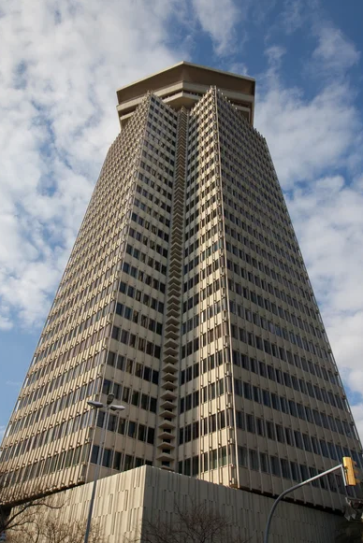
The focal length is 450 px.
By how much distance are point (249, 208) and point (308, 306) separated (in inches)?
731

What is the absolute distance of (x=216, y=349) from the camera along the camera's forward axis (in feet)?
170

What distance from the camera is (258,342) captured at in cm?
5457

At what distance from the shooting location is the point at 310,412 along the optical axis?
52.3 metres

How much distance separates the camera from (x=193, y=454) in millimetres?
46427

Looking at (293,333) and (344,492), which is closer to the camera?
(344,492)

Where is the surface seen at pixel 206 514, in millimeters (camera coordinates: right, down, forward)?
(1877, 18417, 33988)

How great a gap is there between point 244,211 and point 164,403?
34.6 meters

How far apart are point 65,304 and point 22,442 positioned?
2185cm

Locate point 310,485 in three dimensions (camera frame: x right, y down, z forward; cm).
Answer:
(1271, 2116, 4433)

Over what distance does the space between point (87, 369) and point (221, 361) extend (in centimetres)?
1546

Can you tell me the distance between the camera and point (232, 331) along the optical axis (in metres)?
52.7

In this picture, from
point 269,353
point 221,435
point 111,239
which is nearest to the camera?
point 221,435

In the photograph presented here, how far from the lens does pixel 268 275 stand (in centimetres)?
6631

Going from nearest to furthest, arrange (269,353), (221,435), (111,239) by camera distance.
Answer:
(221,435)
(269,353)
(111,239)

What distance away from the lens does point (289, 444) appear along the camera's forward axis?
46.9 metres

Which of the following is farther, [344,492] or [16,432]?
[16,432]

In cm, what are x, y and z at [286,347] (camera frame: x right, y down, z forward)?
(1354, 975, 5773)

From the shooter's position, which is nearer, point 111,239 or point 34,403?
point 34,403

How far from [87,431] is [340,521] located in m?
26.3

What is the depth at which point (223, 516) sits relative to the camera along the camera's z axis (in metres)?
35.7

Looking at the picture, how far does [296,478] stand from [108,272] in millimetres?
34967

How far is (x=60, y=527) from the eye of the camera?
34.6m
